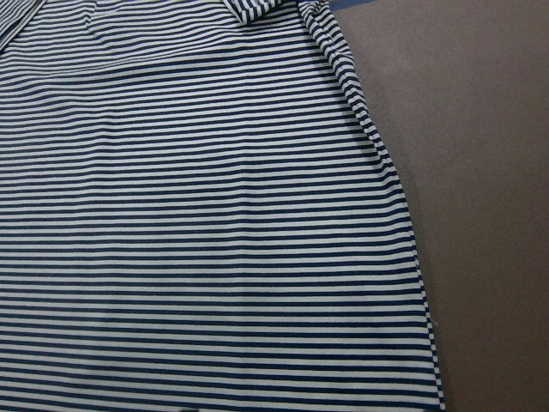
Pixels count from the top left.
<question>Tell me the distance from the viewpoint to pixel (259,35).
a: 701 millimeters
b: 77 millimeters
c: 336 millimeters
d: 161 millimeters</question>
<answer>c</answer>
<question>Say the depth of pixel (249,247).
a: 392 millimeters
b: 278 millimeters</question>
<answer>b</answer>
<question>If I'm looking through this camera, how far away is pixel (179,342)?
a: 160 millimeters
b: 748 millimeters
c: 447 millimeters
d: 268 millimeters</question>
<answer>d</answer>
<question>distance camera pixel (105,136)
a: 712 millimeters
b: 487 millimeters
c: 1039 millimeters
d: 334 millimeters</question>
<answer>d</answer>
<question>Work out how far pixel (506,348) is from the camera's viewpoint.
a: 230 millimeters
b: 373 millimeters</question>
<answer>a</answer>
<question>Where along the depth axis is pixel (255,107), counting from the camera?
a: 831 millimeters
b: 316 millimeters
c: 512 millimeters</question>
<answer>b</answer>
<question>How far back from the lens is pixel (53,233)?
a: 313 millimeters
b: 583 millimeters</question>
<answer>a</answer>
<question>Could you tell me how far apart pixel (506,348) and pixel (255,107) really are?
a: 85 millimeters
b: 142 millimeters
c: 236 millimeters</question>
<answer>c</answer>
